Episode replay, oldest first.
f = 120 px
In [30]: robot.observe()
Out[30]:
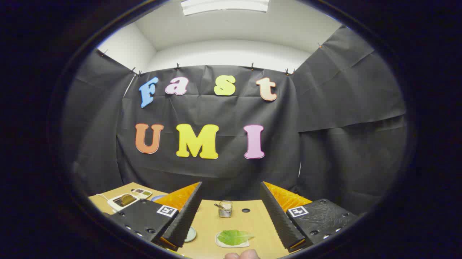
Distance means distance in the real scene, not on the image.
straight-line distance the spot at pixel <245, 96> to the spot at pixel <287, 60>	34.2 inches
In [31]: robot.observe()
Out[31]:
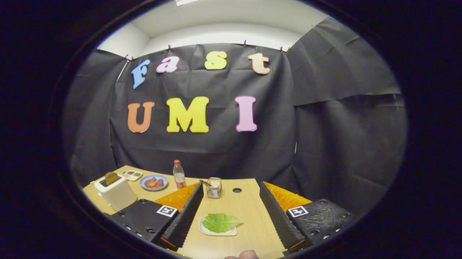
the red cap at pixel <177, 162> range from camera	21.3 inches
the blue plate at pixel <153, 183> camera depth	21.4 inches
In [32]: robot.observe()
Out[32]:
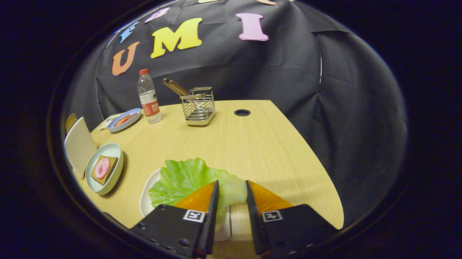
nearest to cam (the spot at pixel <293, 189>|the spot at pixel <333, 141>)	the spot at pixel <293, 189>
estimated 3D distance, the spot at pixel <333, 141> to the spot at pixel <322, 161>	7.2 inches
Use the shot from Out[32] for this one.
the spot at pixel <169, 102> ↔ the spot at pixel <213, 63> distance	14.9 inches
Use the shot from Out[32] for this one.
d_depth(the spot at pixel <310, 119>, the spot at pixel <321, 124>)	3.5 inches
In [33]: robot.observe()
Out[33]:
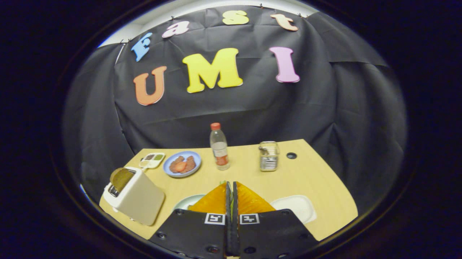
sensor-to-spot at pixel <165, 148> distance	32.4 inches
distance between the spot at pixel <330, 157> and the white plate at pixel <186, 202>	42.4 inches
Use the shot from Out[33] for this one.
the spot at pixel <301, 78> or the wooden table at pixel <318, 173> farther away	the spot at pixel <301, 78>
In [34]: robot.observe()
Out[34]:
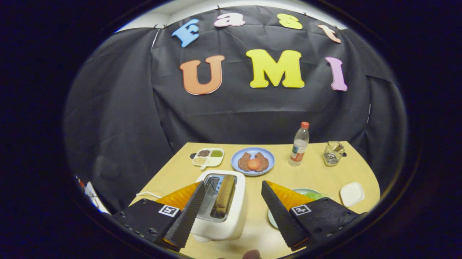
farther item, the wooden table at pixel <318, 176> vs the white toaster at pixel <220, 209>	the wooden table
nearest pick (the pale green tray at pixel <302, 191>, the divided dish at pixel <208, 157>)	the pale green tray
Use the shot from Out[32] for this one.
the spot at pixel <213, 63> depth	20.8 inches
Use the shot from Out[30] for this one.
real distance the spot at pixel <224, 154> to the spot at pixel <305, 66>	46.0 inches
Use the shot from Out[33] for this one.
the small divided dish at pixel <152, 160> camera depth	21.2 inches
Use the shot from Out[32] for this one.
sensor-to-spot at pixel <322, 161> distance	22.1 inches
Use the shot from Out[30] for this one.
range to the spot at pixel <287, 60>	40.8 inches
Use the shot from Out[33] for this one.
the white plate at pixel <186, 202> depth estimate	11.7 inches
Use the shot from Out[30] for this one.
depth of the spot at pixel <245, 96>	38.4 inches
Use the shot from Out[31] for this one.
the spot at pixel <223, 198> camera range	20.8 inches
